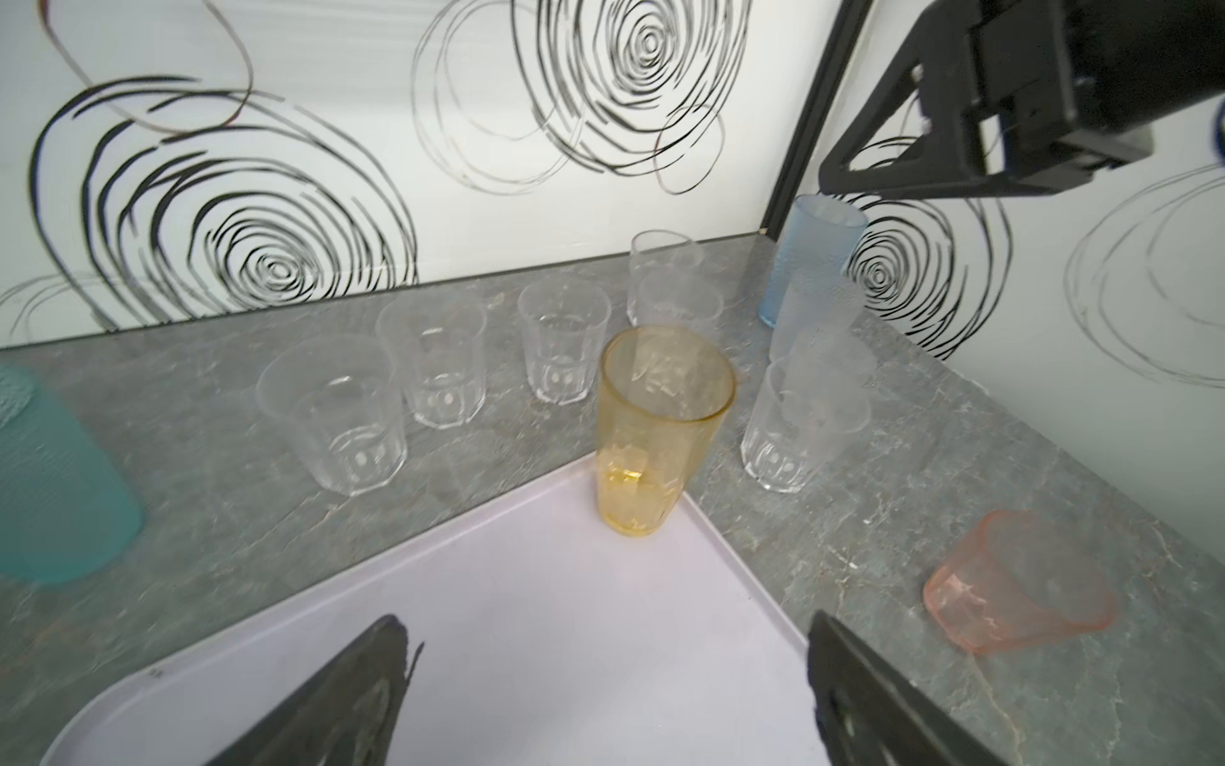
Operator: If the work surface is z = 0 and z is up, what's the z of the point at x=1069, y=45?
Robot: About 306 millimetres
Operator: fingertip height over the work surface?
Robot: About 208 millimetres
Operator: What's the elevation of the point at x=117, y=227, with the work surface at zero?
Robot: About 73 millimetres
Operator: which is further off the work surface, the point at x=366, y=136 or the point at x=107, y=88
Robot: The point at x=107, y=88
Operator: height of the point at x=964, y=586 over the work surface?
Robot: About 45 millimetres
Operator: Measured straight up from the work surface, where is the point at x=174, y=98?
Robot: About 174 millimetres
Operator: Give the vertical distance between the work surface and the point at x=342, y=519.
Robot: About 0 millimetres
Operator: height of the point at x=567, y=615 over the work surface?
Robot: About 0 millimetres
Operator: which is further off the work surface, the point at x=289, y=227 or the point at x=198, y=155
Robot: The point at x=198, y=155
